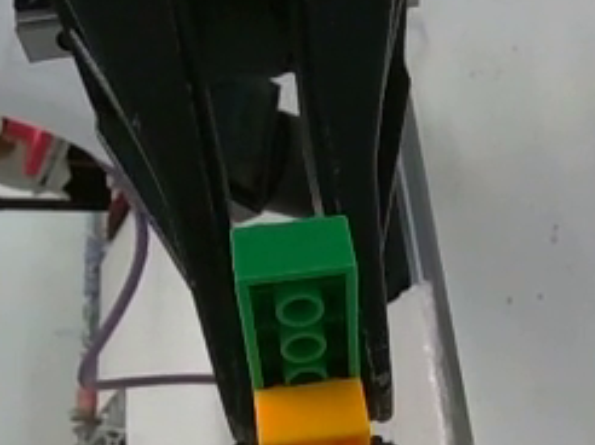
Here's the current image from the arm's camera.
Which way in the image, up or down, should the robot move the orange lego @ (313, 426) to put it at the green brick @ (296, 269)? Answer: up
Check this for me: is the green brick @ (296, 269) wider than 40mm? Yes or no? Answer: no
